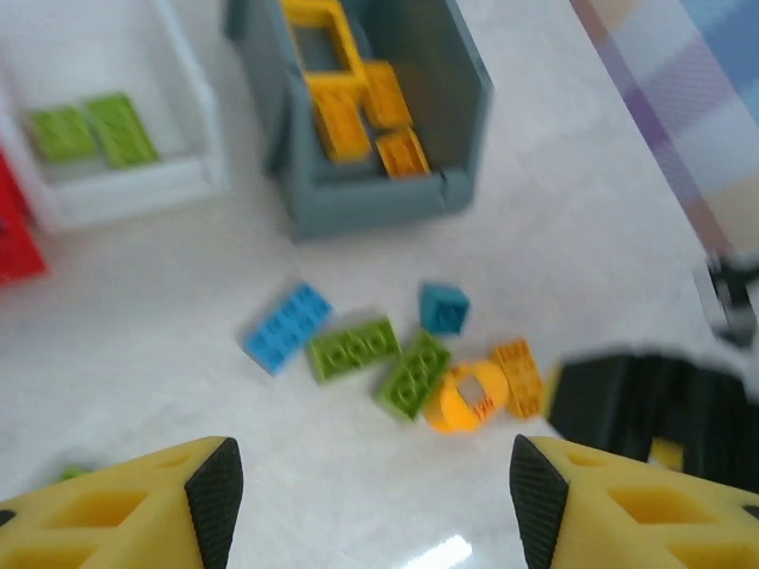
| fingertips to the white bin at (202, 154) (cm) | left: 11.8 / up: 1.3 / forward: 26.0 |
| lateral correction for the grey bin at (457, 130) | right |
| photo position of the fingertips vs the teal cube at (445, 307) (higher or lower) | lower |
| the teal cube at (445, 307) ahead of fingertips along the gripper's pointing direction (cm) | 25.9 |
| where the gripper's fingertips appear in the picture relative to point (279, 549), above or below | above |
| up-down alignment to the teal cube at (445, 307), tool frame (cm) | down: 10.6 |
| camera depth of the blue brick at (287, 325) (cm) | 32.7 |
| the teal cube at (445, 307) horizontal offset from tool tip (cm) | right: 5.8 |
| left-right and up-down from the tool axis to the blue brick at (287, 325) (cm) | left: 6.0 / down: 9.6 |
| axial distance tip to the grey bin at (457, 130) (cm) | 31.6 |
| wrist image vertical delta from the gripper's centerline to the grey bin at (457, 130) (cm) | up: 2.1 |
